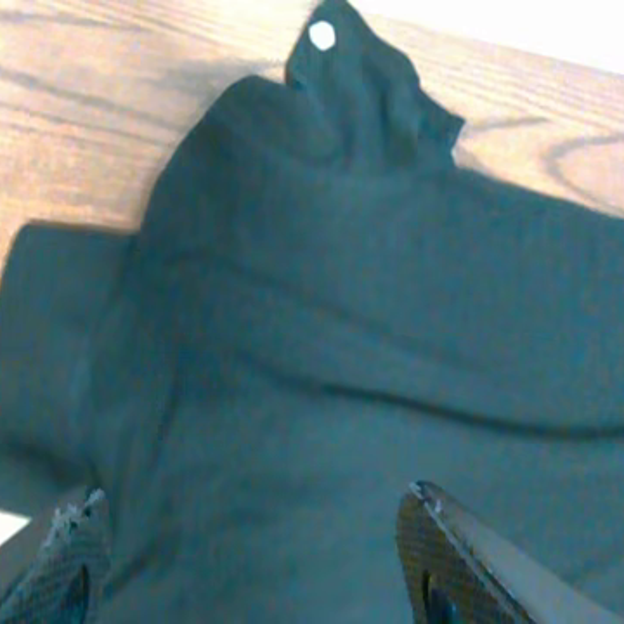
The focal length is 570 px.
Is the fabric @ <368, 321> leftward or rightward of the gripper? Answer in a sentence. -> The fabric @ <368, 321> is positioned to the gripper's right.
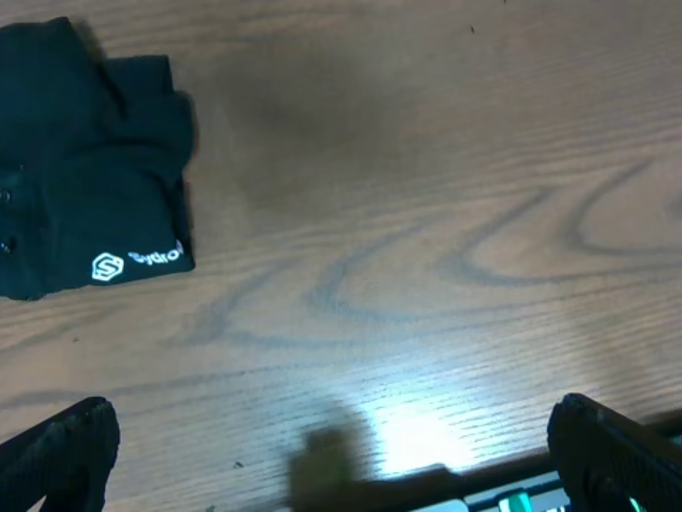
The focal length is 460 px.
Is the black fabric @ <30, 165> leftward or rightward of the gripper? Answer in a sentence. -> The black fabric @ <30, 165> is positioned to the gripper's left.
